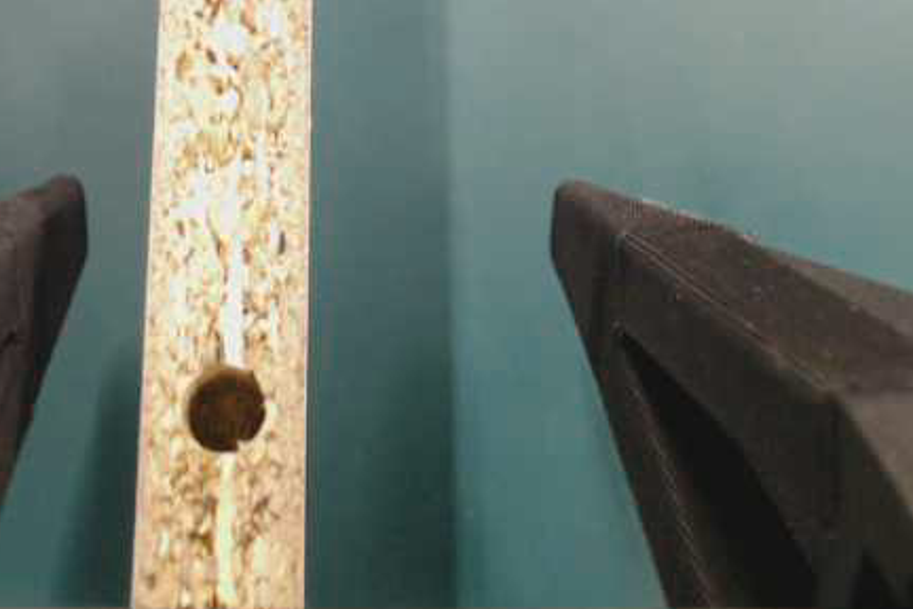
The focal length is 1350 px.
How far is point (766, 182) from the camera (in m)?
0.186
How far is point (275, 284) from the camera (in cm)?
12.8
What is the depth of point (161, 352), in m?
0.126
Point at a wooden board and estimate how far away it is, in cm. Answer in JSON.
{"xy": [235, 83], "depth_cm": 13.3}
